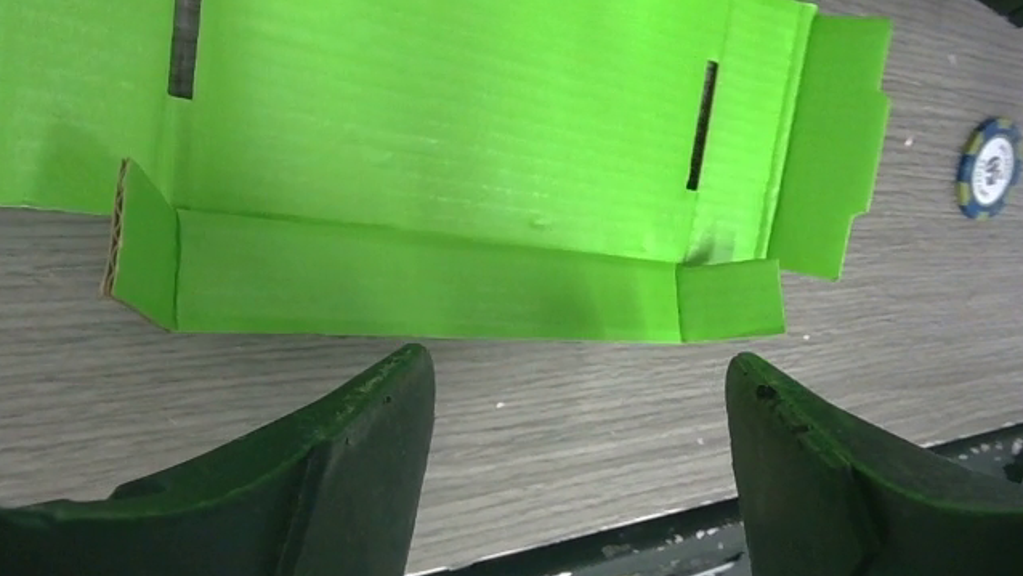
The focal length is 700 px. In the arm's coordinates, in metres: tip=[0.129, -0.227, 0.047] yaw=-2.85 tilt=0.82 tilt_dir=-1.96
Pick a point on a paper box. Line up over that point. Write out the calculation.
Paper box: pixel (520, 137)
Spot straight below the gripper: (515, 334)
Error right in the picture ≈ 0.005 m
Error up in the picture ≈ 0.047 m
Picture right, in the arm's axes = (cos(yaw), sin(yaw)) = (cos(-2.85), sin(-2.85)) = (-0.958, -0.287)
Picture up, in the arm's axes = (-sin(yaw), cos(yaw)) = (0.287, -0.958)
Move = error right * picture right + error up * picture up = 0.005 * (-0.958, -0.287) + 0.047 * (0.287, -0.958) = (0.009, -0.046) m
Goal = tip + move = (0.129, -0.227) + (0.009, -0.046) = (0.138, -0.273) m
Length of the move = sqrt(0.009^2 + (-0.046)^2) = 0.047 m
Lined up already (within 0.02 m)? 0.047 >= 0.02, so no
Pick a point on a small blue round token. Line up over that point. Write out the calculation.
Small blue round token: pixel (991, 154)
Spot straight below the gripper: (515, 334)
Error right in the picture ≈ 0.204 m
Error up in the picture ≈ 0.035 m
Picture right, in the arm's axes = (cos(yaw), sin(yaw)) = (cos(-2.85), sin(-2.85)) = (-0.958, -0.287)
Picture up, in the arm's axes = (-sin(yaw), cos(yaw)) = (0.287, -0.958)
Move = error right * picture right + error up * picture up = 0.204 * (-0.958, -0.287) + 0.035 * (0.287, -0.958) = (-0.185, -0.092) m
Goal = tip + move = (0.129, -0.227) + (-0.185, -0.092) = (-0.056, -0.319) m
Length of the move = sqrt((-0.185)^2 + (-0.092)^2) = 0.207 m
Lined up already (within 0.02 m)? 0.207 >= 0.02, so no
